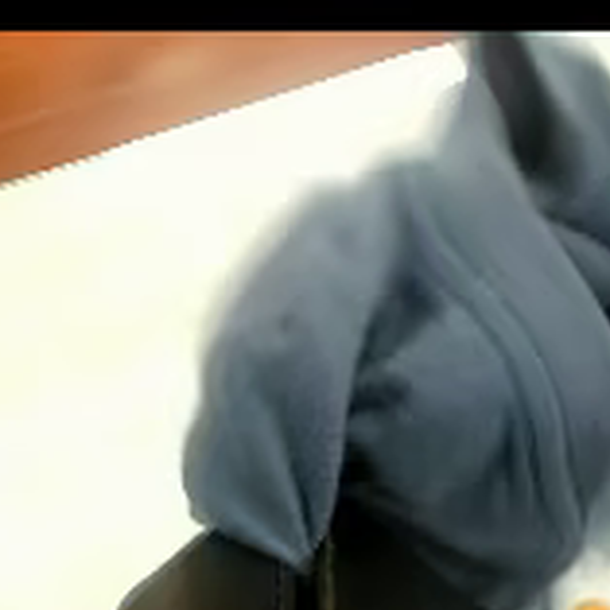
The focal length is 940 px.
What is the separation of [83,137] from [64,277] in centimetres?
12.3

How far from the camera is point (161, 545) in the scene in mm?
617

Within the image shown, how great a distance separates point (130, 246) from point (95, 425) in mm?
146

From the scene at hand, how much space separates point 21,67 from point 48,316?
0.665 feet

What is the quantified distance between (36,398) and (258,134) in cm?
29.0

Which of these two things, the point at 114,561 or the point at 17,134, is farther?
the point at 17,134

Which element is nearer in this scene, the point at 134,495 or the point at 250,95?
the point at 134,495

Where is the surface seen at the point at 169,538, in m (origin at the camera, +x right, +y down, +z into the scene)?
(-0.091, 0.157, 0.620)

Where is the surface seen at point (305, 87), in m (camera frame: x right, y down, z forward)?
(0.000, -0.188, 0.823)

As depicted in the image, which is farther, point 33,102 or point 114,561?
point 33,102

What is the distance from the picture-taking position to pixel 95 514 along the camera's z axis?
61.9 cm

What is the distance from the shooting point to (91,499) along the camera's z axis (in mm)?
623

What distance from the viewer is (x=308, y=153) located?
0.790 meters

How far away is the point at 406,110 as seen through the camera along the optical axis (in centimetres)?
83.4

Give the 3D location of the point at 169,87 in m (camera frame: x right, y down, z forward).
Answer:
(-0.111, -0.178, 0.782)

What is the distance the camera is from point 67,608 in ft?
1.930

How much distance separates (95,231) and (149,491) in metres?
0.208

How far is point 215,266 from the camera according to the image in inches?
28.43

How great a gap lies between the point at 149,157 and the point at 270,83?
0.432ft

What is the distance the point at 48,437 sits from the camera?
0.637 m

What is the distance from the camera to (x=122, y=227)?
722 mm
